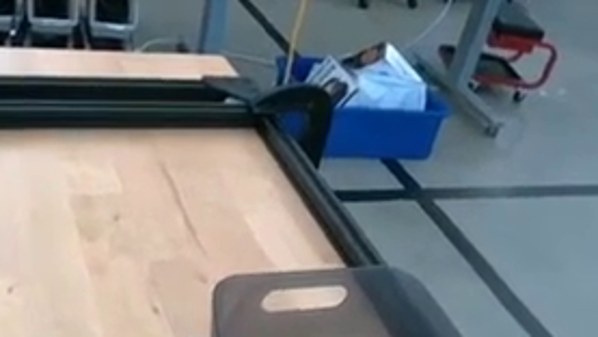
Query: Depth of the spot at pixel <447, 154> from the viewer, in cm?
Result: About 275.5cm
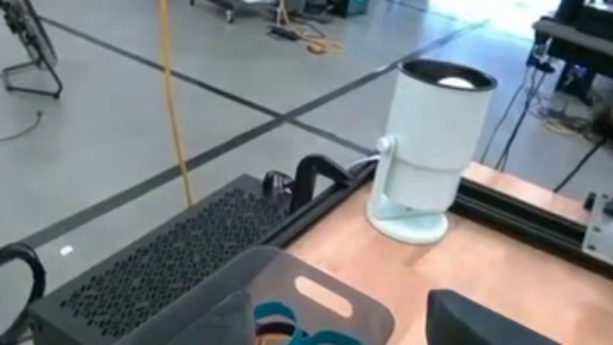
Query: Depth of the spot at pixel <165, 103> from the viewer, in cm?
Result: About 293.1cm
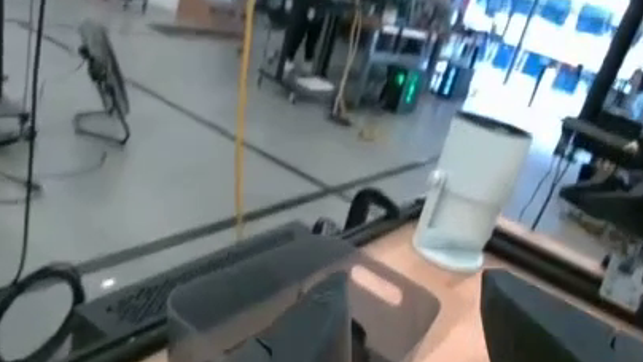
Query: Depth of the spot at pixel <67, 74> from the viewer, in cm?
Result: About 372.8cm
